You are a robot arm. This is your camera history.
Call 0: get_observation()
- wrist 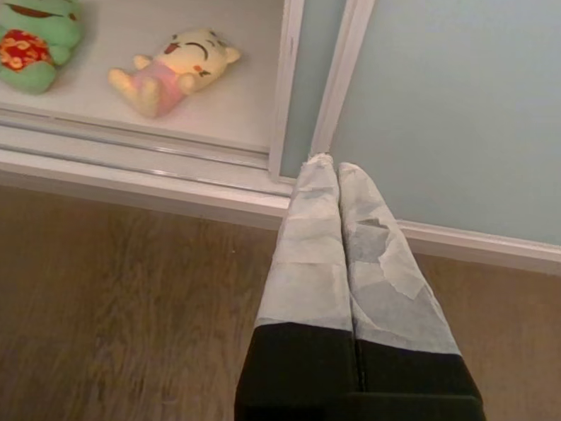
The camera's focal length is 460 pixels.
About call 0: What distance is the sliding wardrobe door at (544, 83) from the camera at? 0.406 meters.
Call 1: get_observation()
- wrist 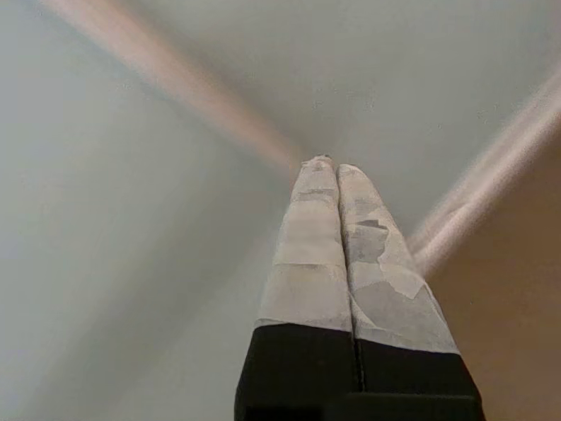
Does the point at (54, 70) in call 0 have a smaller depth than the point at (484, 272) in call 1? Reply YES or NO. YES.
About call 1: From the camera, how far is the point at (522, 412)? 0.779 meters.
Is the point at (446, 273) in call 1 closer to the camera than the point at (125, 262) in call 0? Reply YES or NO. NO.
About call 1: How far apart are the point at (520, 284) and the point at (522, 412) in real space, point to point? 0.224 meters.
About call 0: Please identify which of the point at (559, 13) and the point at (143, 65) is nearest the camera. The point at (559, 13).
